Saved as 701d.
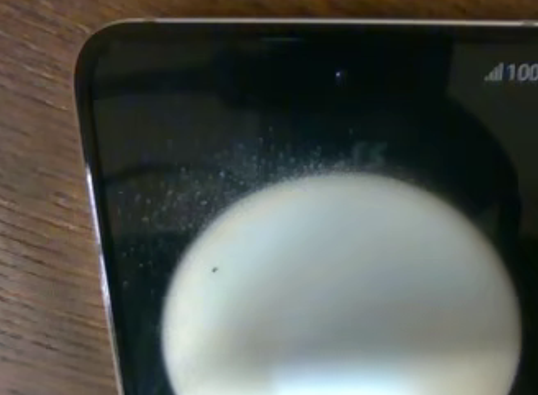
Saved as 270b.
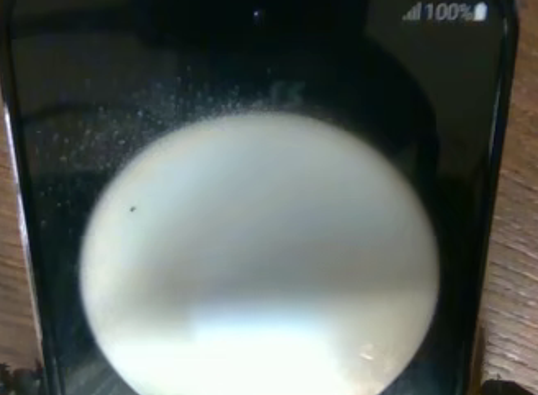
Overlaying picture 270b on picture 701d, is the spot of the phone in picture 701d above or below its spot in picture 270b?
below
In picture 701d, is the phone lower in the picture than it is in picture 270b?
yes
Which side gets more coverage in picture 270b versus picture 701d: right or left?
right
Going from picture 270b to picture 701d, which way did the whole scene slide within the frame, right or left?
right
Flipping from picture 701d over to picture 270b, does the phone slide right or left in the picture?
left
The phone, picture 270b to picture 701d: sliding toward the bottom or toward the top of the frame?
toward the bottom
